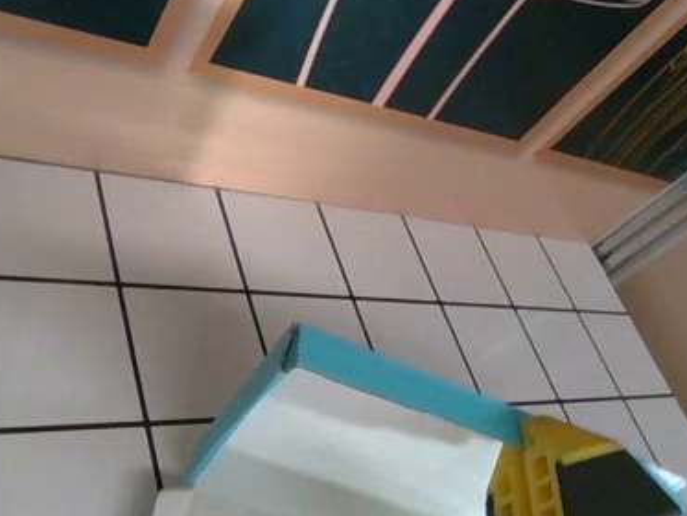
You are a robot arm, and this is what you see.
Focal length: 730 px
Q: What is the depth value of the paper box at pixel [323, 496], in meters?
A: 0.445 meters.
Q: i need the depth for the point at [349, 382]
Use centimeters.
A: 32.2 centimeters.
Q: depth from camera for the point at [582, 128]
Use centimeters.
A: 68.2 centimeters.
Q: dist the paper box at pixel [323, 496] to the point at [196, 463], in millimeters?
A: 87 millimeters.
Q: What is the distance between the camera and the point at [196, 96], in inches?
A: 19.4 inches.
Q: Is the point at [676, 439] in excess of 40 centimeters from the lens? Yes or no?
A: Yes.
